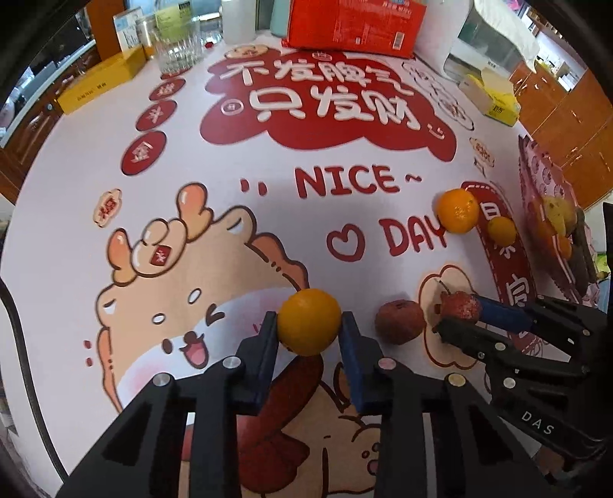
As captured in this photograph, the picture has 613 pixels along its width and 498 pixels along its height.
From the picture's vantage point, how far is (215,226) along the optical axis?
0.161m

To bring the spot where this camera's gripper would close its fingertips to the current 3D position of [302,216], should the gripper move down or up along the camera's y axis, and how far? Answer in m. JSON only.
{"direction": "up", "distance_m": 0.067}

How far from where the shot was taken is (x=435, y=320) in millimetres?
157

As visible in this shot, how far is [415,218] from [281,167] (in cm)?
12.1

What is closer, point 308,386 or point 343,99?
point 308,386

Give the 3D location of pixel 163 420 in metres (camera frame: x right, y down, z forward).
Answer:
(-0.041, 0.047, 0.048)

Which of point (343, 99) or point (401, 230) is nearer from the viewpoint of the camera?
point (401, 230)

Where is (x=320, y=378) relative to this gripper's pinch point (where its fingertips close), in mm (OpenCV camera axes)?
(10, 41, 6)

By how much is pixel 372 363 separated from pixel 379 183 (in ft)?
0.523

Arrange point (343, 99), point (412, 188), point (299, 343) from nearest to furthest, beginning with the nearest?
point (299, 343)
point (412, 188)
point (343, 99)

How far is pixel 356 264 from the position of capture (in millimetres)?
164

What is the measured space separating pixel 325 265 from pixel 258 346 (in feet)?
0.275

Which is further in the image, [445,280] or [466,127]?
[466,127]

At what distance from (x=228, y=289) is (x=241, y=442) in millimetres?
105

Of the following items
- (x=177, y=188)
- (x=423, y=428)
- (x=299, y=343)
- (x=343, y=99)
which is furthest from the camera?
(x=343, y=99)

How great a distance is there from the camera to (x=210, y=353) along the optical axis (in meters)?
0.133

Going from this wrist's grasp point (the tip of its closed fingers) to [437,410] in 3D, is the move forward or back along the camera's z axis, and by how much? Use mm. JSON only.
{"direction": "back", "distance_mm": 70}

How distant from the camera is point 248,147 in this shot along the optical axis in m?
0.189

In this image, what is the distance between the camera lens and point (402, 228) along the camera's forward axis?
0.179 meters

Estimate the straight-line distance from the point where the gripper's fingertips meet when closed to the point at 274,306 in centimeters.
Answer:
2.6

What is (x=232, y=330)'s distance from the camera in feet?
0.459

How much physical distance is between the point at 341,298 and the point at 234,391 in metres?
0.101

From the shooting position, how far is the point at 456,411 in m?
0.049

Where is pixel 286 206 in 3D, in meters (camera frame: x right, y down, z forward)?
(-0.014, -0.040, 0.173)

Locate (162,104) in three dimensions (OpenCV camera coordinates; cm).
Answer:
(-17.7, -19.3, 20.5)

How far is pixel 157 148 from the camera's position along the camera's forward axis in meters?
0.181

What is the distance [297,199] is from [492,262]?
0.202 metres
